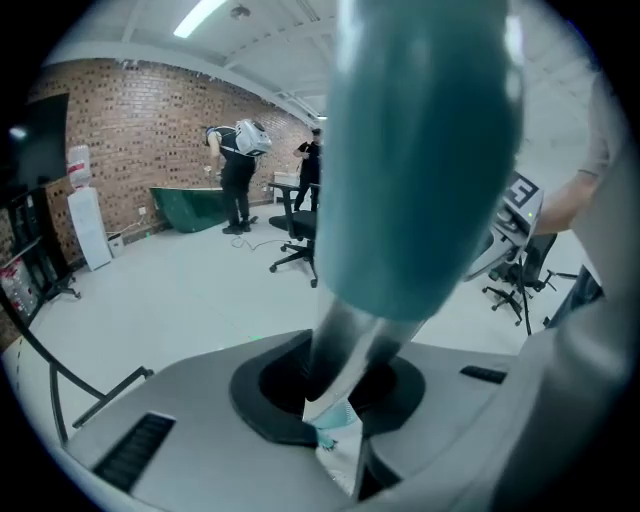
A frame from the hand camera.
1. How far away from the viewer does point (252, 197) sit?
10.2 feet
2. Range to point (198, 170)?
6.0 feet
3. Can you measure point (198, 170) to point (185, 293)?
6.9 feet
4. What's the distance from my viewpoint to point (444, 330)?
2.9 feet
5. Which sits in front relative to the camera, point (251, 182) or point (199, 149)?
point (199, 149)
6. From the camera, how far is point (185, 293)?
2.8 feet
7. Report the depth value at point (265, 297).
3.3 feet
